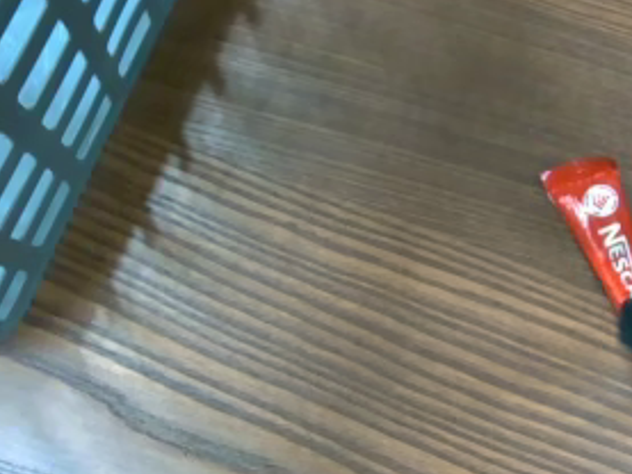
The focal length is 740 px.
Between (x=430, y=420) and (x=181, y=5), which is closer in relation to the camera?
(x=430, y=420)

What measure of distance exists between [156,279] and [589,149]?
0.663 ft

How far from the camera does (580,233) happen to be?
0.318 meters

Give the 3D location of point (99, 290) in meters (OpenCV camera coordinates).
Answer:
(-0.092, 0.023, 0.327)

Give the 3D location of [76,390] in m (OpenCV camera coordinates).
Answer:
(-0.100, 0.065, 0.321)

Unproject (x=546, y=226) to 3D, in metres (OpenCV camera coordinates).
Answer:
(0.104, -0.005, 0.325)

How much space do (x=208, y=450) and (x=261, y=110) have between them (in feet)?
0.491

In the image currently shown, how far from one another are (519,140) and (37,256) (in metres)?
0.211

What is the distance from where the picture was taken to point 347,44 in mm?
342

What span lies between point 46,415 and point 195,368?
64 mm

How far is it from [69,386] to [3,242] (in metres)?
0.083

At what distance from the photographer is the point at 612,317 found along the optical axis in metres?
0.317

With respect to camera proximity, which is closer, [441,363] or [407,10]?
[441,363]

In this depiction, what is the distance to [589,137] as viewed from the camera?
0.331m

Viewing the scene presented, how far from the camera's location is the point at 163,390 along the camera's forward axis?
12.58 inches

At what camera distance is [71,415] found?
31.9 centimetres

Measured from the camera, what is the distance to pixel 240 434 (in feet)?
1.035

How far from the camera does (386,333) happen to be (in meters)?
0.320

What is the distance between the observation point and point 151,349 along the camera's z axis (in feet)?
1.059

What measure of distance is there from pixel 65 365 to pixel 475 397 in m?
0.175
